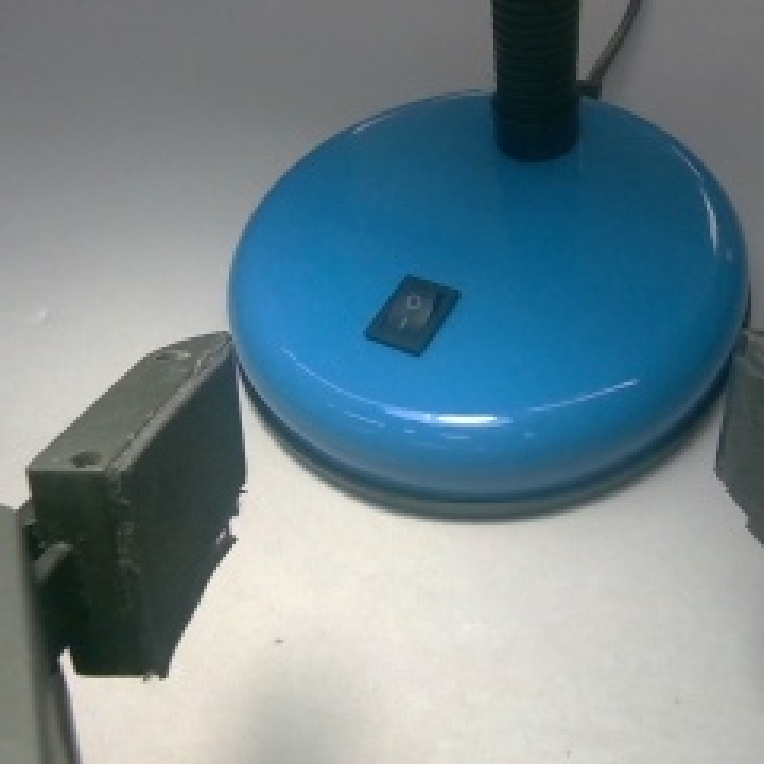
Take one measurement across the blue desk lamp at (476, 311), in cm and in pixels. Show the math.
Real size ≈ 13.3 cm
Edges: (300, 457), (678, 145)
Size in pixels = √((678 − 300)² + (457 − 145)²) = 490 px
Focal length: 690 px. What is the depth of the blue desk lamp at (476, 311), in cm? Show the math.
Depth = focal length × real size ÷ size in pixels = 690 × 13.3 ÷ 490 = 18.7 cm
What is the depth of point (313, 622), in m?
0.15
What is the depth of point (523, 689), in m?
0.14
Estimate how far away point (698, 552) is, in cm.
15.0
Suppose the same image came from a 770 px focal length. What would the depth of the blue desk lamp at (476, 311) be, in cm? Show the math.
Depth = focal length × real size ÷ size in pixels = 770 × 13.3 ÷ 490 = 20.9 cm
